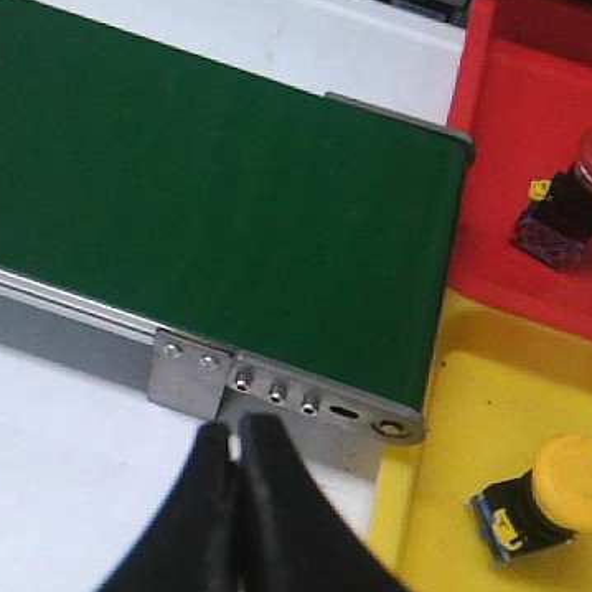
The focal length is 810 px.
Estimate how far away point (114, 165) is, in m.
0.362
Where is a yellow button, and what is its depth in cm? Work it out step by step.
Position in the image: (584, 490)
Edges: (582, 434), (582, 531)
Apparent size = 531 - 434 = 97 px
Actual size ~ 3.6 cm
Distance from the camera = focal length * actual size / apparent size = 810 * 3.6 / 97 = 30.1 cm
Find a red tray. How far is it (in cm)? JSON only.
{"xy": [558, 66], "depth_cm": 53.6}
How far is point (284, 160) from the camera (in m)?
0.376
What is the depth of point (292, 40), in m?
0.523
